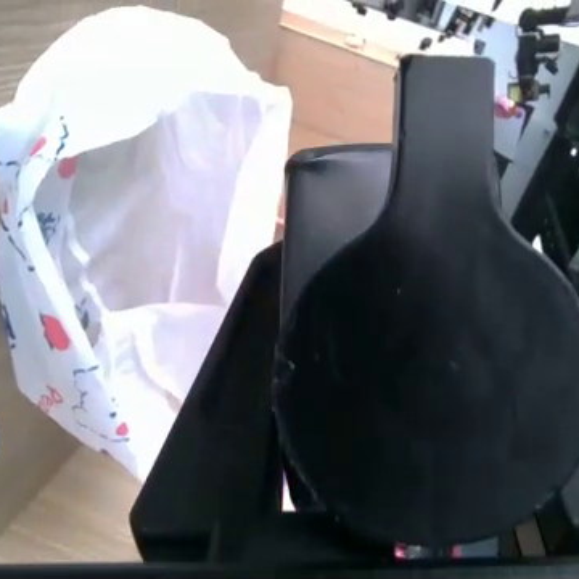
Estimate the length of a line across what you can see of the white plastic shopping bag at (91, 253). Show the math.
Real span ~ 30.6 cm
Opposite edges: (20, 387), (212, 30)
Span in the image = sqrt((212 - 20)**2 + (387 - 30)**2) = 405 px
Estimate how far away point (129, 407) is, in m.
0.457
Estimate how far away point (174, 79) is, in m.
0.354
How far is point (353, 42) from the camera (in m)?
0.736
